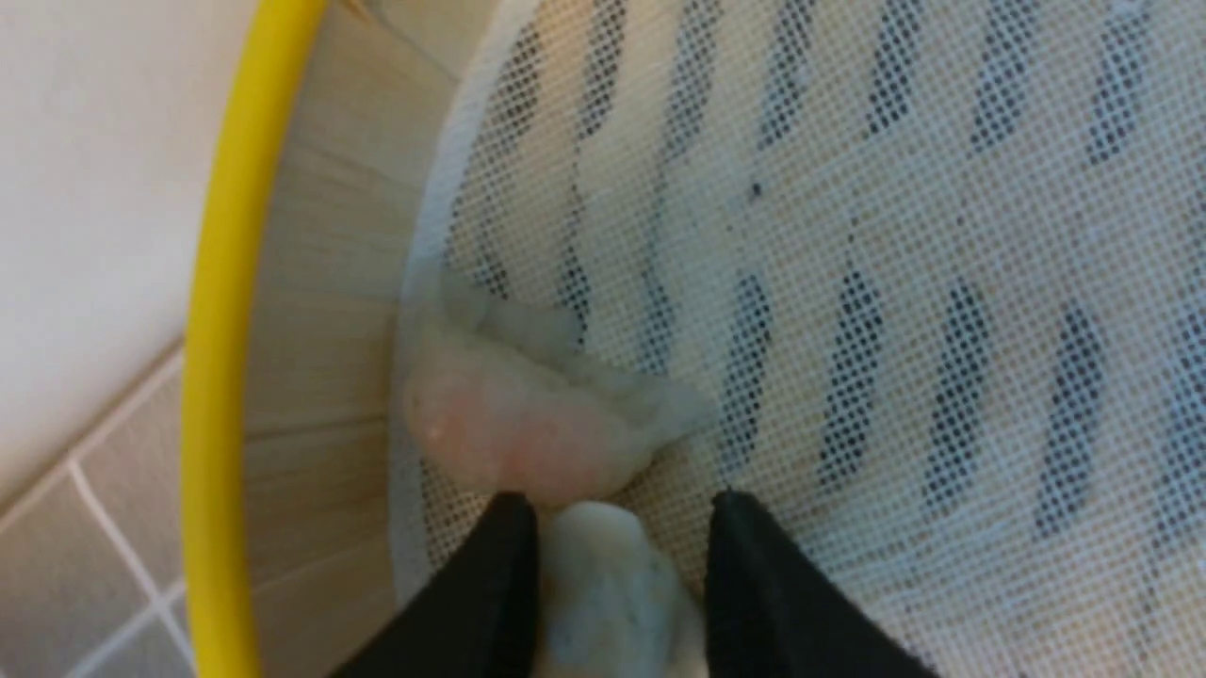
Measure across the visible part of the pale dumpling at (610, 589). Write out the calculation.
Actual span ≈ 1.9 cm
Edges: (542, 589), (688, 589)
Span in pixels = 688 - 542 = 146 px
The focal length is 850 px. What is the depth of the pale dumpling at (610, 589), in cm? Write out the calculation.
Distance from the camera = focal length * actual span / span in pixels = 850 * 1.9 / 146 = 11.1 cm
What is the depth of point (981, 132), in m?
0.114
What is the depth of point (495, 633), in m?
0.084
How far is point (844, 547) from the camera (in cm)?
11.1
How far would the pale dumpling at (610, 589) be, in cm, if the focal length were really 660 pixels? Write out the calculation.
Distance from the camera = focal length * actual span / span in pixels = 660 * 1.9 / 146 = 8.6 cm
